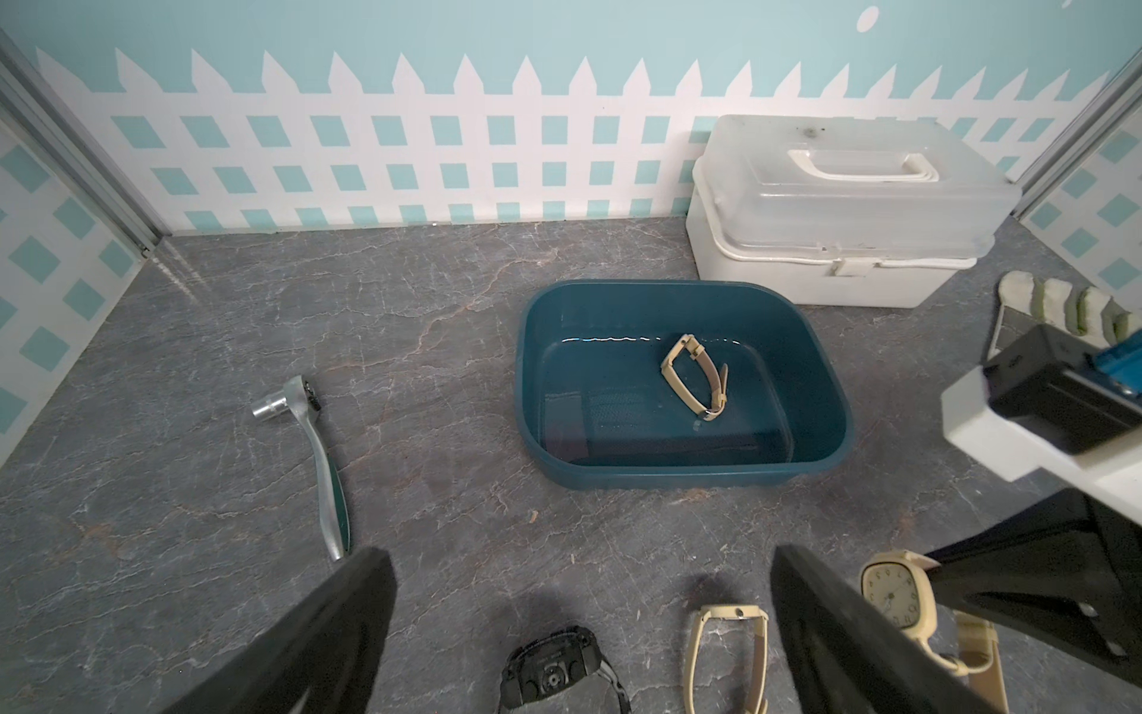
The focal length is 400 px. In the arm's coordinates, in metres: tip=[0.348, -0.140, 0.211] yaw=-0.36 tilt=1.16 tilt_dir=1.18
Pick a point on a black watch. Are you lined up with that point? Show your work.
Black watch: at (551, 669)
Spot straight below the gripper: (560, 643)
Offset right in the image ≈ -0.006 m
Offset up in the image ≈ -0.011 m
Image right, in the arm's axes = (cos(yaw), sin(yaw)) = (cos(-0.36), sin(-0.36)) = (0.936, -0.352)
Image up, in the arm's axes = (-sin(yaw), cos(yaw)) = (0.352, 0.936)
Move = offset right × image right + offset up × image up = -0.006 × (0.936, -0.352) + (-0.011) × (0.352, 0.936) = (-0.009, -0.008) m
Goal = tip + move = (0.348, -0.140) + (-0.009, -0.008) = (0.339, -0.148) m
Distance to move = √((-0.009)² + (-0.008)²) = 0.012 m
Lined up (within 0.02 m)? 0.012 < 0.02, so yes
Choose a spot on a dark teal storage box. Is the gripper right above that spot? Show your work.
Dark teal storage box: at (618, 479)
Spot straight below the gripper: (560, 643)
Offset right in the image ≈ 0.037 m
Offset up in the image ≈ 0.083 m
Image right, in the arm's axes = (cos(yaw), sin(yaw)) = (cos(-0.36), sin(-0.36)) = (0.936, -0.352)
Image up, in the arm's axes = (-sin(yaw), cos(yaw)) = (0.352, 0.936)
Move = offset right × image right + offset up × image up = 0.037 × (0.936, -0.352) + 0.083 × (0.352, 0.936) = (0.064, 0.065) m
Goal = tip + move = (0.348, -0.140) + (0.064, 0.065) = (0.412, -0.075) m
Distance to move = √(0.064² + 0.065²) = 0.091 m
Lined up (within 0.02 m)? 0.091 ≥ 0.02, so no
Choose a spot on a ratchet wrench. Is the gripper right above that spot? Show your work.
Ratchet wrench: at (328, 486)
Spot straight below the gripper: (560, 643)
Offset right in the image ≈ -0.167 m
Offset up in the image ≈ 0.088 m
Image right, in the arm's axes = (cos(yaw), sin(yaw)) = (cos(-0.36), sin(-0.36)) = (0.936, -0.352)
Image up, in the arm's axes = (-sin(yaw), cos(yaw)) = (0.352, 0.936)
Move = offset right × image right + offset up × image up = -0.167 × (0.936, -0.352) + 0.088 × (0.352, 0.936) = (-0.125, 0.141) m
Goal = tip + move = (0.348, -0.140) + (-0.125, 0.141) = (0.223, 0.001) m
Distance to move = √((-0.125)² + 0.141²) = 0.188 m
Lined up (within 0.02 m)? 0.188 ≥ 0.02, so no
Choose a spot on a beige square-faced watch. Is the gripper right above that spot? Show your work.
Beige square-faced watch: at (888, 588)
Spot straight below the gripper: (560, 643)
Offset right in the image ≈ 0.169 m
Offset up in the image ≈ 0.018 m
Image right, in the arm's axes = (cos(yaw), sin(yaw)) = (cos(-0.36), sin(-0.36)) = (0.936, -0.352)
Image up, in the arm's axes = (-sin(yaw), cos(yaw)) = (0.352, 0.936)
Move = offset right × image right + offset up × image up = 0.169 × (0.936, -0.352) + 0.018 × (0.352, 0.936) = (0.165, -0.043) m
Goal = tip + move = (0.348, -0.140) + (0.165, -0.043) = (0.513, -0.183) m
Distance to move = √(0.165² + (-0.043)²) = 0.171 m
Lined up (within 0.02 m)? 0.171 ≥ 0.02, so no
